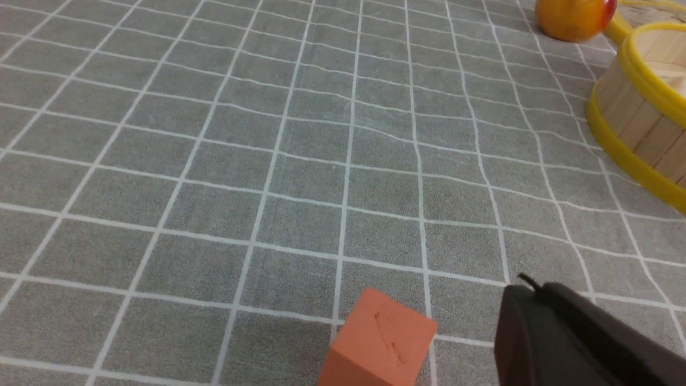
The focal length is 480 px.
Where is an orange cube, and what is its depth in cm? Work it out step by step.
Position in the image: (379, 346)
Opposite edges: (338, 333), (419, 369)
Size in pixels = √((419 − 338)² + (369 − 333)²) = 89 px
Real size ≈ 3.4 cm
Depth = focal length × real size / size in pixels = 480 × 3.4 / 89 = 18.3 cm
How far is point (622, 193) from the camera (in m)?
0.357
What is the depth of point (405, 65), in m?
0.436
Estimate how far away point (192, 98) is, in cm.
33.6
